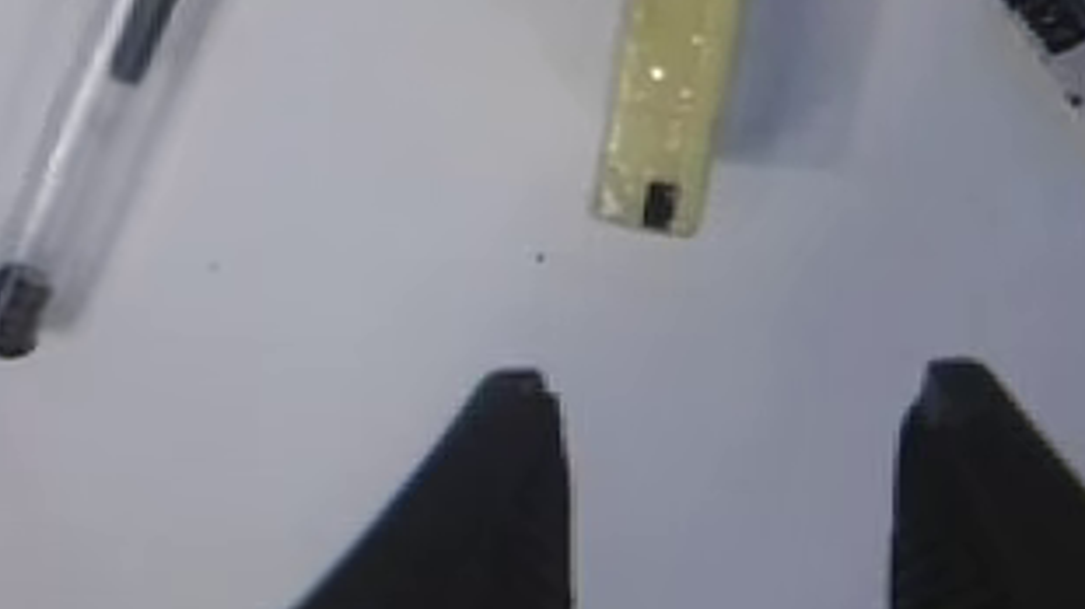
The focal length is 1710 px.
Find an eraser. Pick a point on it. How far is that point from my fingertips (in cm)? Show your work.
Where the fingertips would meet: at (722, 417), depth: about 12.1 cm
Eraser: at (670, 106), depth: about 17.1 cm
Ahead = object depth - fingertip depth = 17.1 - 12.1 = 5.0 cm
Right of the fingertips: about -0.6 cm
Down from the fingertips: about -2.0 cm
Distance = sqrt(ahead^2 + right^2 + down^2) = sqrt(5.0^2 + (-0.6)^2 + (-2.0)^2) = 5.4 cm
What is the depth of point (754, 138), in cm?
19.4
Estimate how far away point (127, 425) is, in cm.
21.1
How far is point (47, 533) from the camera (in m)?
0.216
